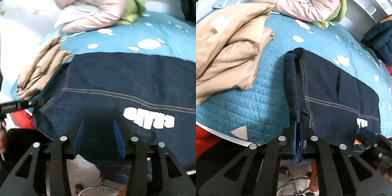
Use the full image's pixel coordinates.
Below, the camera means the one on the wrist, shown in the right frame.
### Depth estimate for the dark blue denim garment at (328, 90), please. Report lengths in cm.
Approximately 19.9 cm.

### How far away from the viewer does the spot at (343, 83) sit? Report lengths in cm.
Somewhere near 22.8 cm.

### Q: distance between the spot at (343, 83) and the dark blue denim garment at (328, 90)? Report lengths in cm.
Looks like 7.1 cm.

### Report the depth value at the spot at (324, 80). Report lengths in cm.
It's roughly 20.4 cm from the lens.

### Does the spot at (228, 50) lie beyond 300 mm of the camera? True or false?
False.

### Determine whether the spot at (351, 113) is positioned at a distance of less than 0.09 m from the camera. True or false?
False.

